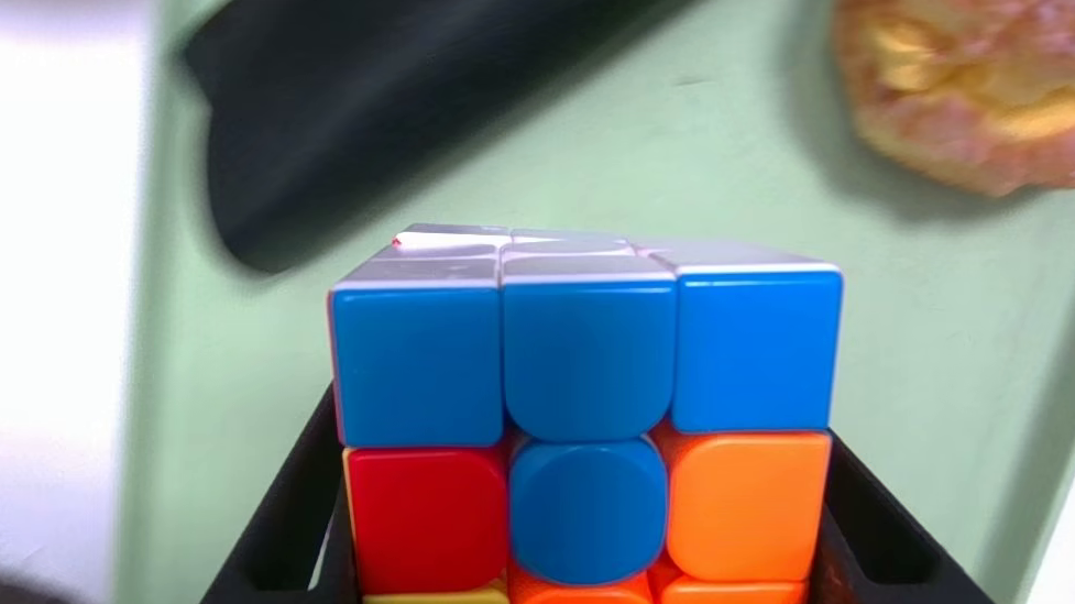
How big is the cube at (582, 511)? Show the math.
Physical size ≈ 1.9 cm
Endpoints: (511, 511), (665, 511)
Size in pixels = 665 - 511 = 154 px
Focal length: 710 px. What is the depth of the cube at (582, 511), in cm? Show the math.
Depth = focal length · physical size / size in pixels = 710 · 1.9 / 154 = 8.8 cm
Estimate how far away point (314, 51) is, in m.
0.171
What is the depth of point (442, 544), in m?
0.092
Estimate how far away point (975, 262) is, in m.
0.181
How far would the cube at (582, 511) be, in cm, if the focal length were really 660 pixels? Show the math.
Depth = focal length · physical size / size in pixels = 660 · 1.9 / 154 = 8.1 cm
